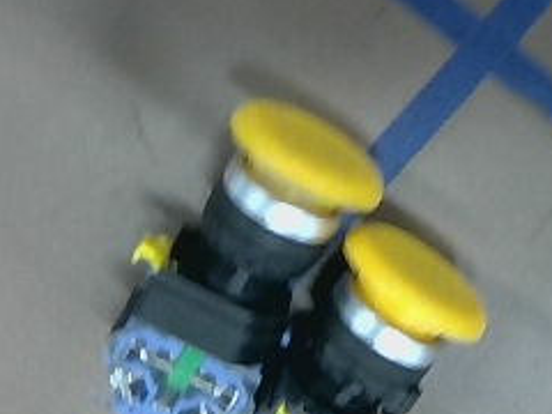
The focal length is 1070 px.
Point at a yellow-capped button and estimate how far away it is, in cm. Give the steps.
Pixel: (405, 281)
Opposite edges: (346, 242), (482, 333)
Apparent size = sqrt((482 - 346)^2 + (333 - 242)^2) = 164 px
Real size ≈ 3.7 cm
Distance from the camera = focal length * real size / apparent size = 1070 * 3.7 / 164 = 24.1 cm
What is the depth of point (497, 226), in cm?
26.9
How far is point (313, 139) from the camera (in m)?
0.243
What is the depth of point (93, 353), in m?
0.271
